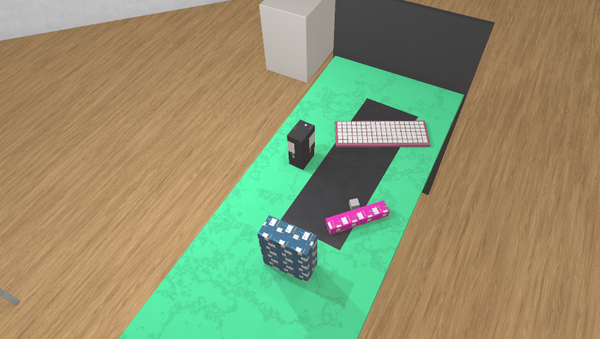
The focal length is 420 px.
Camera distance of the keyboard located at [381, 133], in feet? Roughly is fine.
Around 5 ft.
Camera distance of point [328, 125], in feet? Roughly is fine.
Around 5 ft.
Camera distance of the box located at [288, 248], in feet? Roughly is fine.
Around 4 ft.
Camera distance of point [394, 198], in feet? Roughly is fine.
Around 5 ft.
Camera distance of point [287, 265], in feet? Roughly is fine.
Around 4 ft.
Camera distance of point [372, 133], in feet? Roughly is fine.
Around 5 ft.
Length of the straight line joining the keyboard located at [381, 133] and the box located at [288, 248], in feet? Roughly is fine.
approx 2 ft
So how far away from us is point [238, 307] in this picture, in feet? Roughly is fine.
It's 4 ft away.
